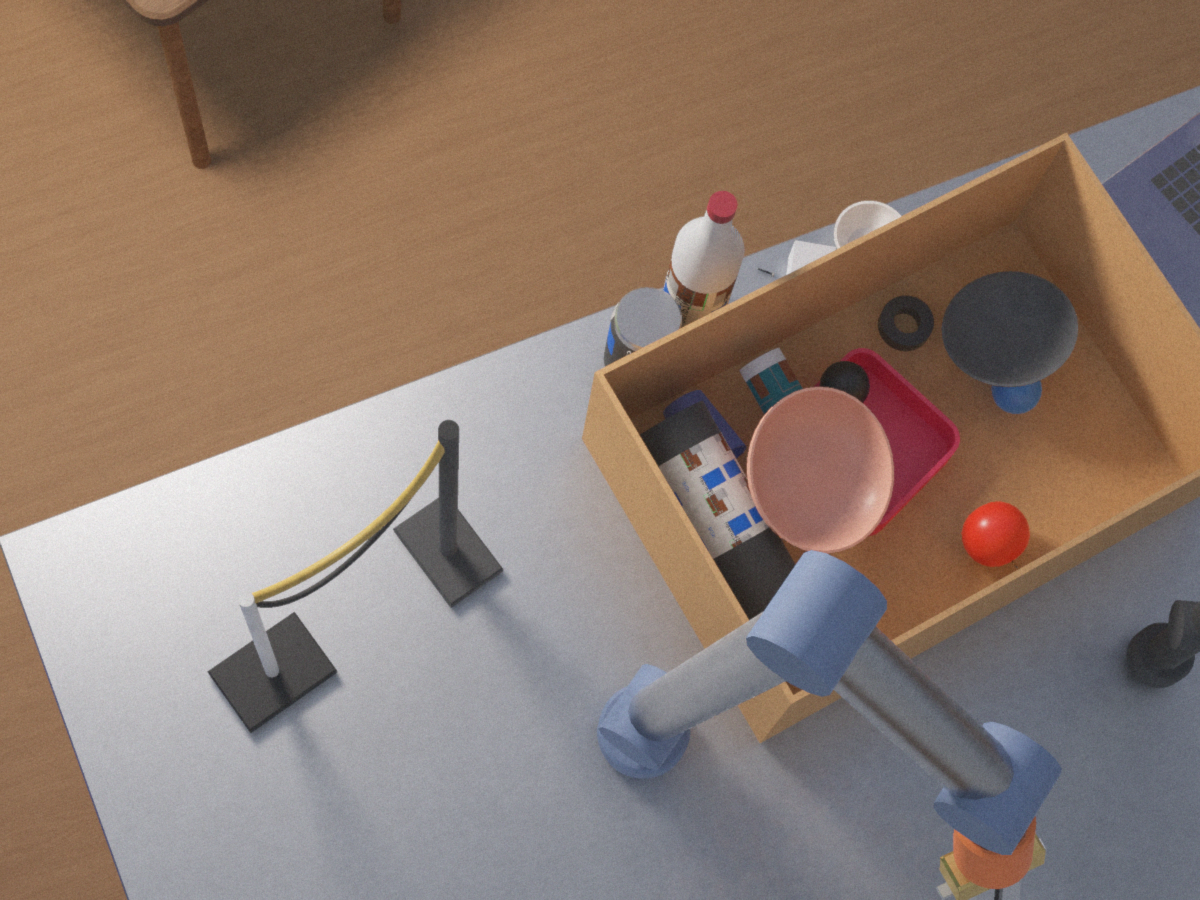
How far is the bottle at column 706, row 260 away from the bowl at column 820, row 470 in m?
0.27 m
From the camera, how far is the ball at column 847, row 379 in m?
2.35 m
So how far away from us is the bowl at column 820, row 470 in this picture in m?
2.32 m
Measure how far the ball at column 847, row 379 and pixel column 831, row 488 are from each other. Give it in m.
0.13 m
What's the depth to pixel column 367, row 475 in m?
2.37 m
